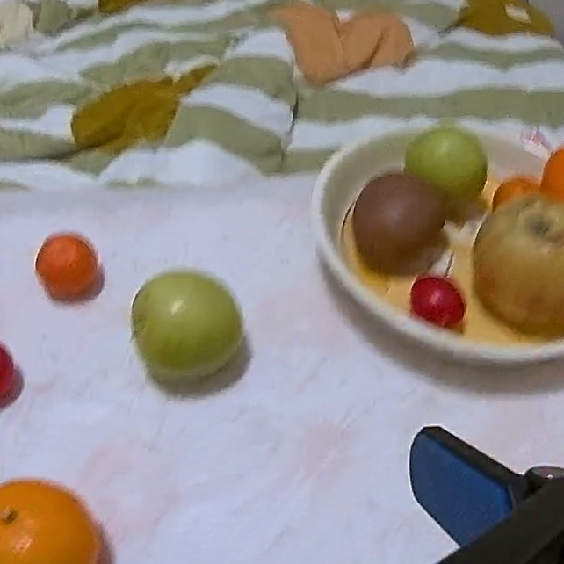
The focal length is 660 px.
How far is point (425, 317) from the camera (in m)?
0.325
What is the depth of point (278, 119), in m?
0.800
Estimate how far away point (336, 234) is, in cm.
37.8
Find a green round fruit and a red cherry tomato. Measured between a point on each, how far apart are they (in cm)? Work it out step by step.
Green round fruit: pixel (184, 317), depth ≈ 30.8 cm
Red cherry tomato: pixel (438, 301), depth ≈ 32.4 cm
Difference across the image ≈ 13.1 cm
Depth difference = 32.4 − 30.8 = 1.6 cm
Distance = √(difference across the image² + depth difference²) = √(13.1² + 1.6²) = 13.2 cm
